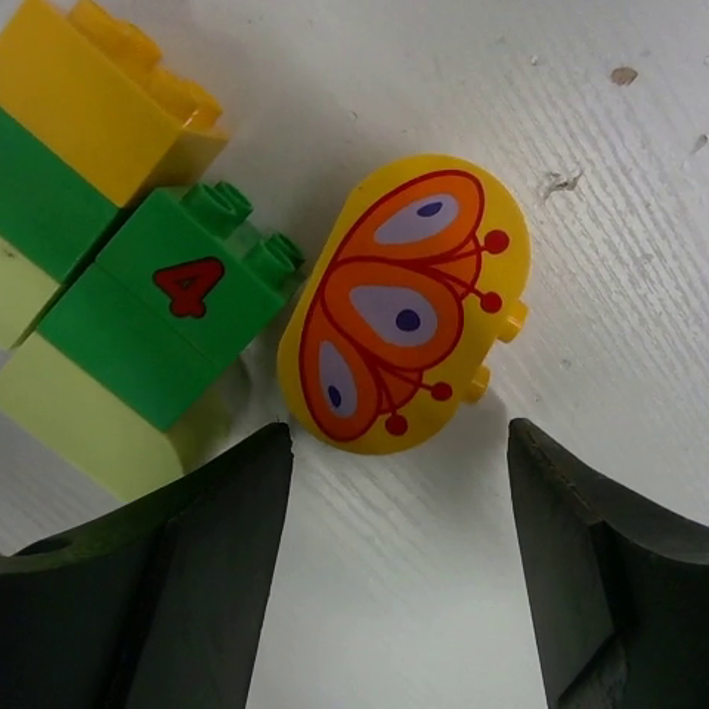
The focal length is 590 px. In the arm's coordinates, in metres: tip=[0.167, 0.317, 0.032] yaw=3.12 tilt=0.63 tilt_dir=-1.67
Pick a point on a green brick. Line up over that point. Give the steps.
Green brick: at (5, 176)
Spot straight below the gripper: (398, 424)
Offset right in the image ≈ -0.070 m
Offset up in the image ≈ 0.062 m
Image right, in the arm's axes = (cos(yaw), sin(yaw)) = (cos(3.12), sin(3.12)) = (-1.000, 0.022)
Image up, in the arm's axes = (-sin(yaw), cos(yaw)) = (-0.022, -1.000)
Move = offset right × image right + offset up × image up = -0.070 × (-1.000, 0.022) + 0.062 × (-0.022, -1.000) = (0.069, -0.064) m
Goal = tip + move = (0.167, 0.317) + (0.069, -0.064) = (0.236, 0.253) m
Distance to move = √(0.069² + (-0.064)²) = 0.094 m
Lined up before moving (within 0.02 m)? 0.094 ≥ 0.02, so no
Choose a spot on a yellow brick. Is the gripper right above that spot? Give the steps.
Yellow brick: at (80, 77)
Spot straight below the gripper: (398, 424)
Offset right in the image ≈ -0.055 m
Offset up in the image ≈ 0.079 m
Image right, in the arm's axes = (cos(yaw), sin(yaw)) = (cos(3.12), sin(3.12)) = (-1.000, 0.022)
Image up, in the arm's axes = (-sin(yaw), cos(yaw)) = (-0.022, -1.000)
Move = offset right × image right + offset up × image up = -0.055 × (-1.000, 0.022) + 0.079 × (-0.022, -1.000) = (0.053, -0.080) m
Goal = tip + move = (0.167, 0.317) + (0.053, -0.080) = (0.220, 0.237) m
Distance to move = √(0.053² + (-0.080)²) = 0.096 m
Lined up (within 0.02 m)? 0.096 ≥ 0.02, so no
